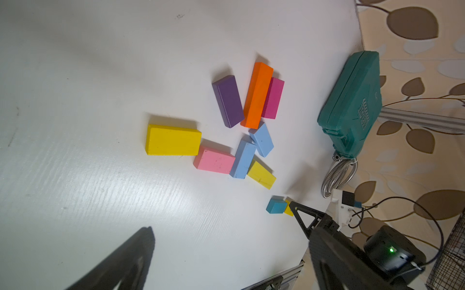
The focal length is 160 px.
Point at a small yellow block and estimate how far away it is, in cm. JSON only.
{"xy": [168, 140], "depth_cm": 18.3}
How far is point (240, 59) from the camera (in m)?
0.220
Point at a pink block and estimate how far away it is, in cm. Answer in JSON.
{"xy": [276, 83], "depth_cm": 25.6}
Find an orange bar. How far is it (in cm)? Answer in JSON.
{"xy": [262, 74], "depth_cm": 23.3}
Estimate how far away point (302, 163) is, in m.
0.423
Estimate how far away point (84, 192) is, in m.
0.163
